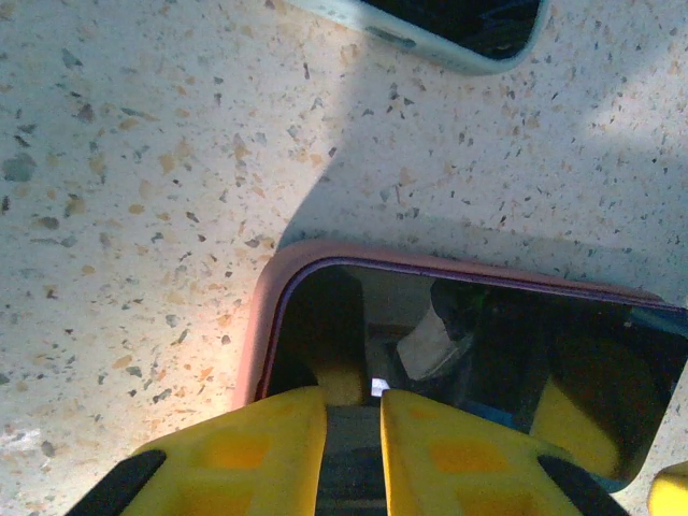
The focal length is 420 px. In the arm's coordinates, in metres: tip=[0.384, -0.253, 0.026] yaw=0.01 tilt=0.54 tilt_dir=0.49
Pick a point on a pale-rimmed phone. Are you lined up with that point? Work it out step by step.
Pale-rimmed phone: pixel (452, 27)
Going straight down, the gripper lands at: (344, 405)
Error right in the image ≈ 0.027 m
Error up in the image ≈ 0.082 m
Image right, in the arm's axes = (cos(yaw), sin(yaw)) = (cos(0.01), sin(0.01)) = (1.000, 0.010)
Image up, in the arm's axes = (-sin(yaw), cos(yaw)) = (-0.010, 1.000)
Move = error right × image right + error up × image up = 0.027 × (1.000, 0.010) + 0.082 × (-0.010, 1.000) = (0.026, 0.082) m
Goal = tip + move = (0.384, -0.253) + (0.026, 0.082) = (0.410, -0.171) m
Length of the move = √(0.026² + 0.082²) = 0.086 m
Lined up (within 0.02 m)? 0.086 ≥ 0.02, so no
